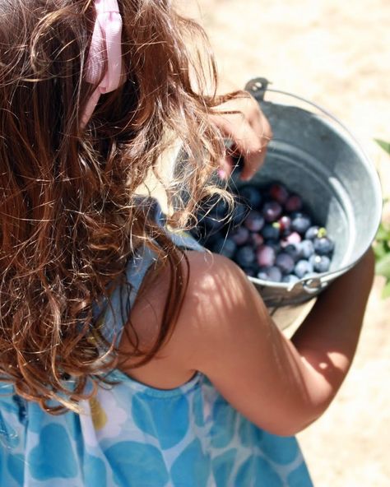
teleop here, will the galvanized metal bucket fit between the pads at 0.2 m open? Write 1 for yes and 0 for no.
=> 1
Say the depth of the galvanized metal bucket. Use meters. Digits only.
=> 0.989
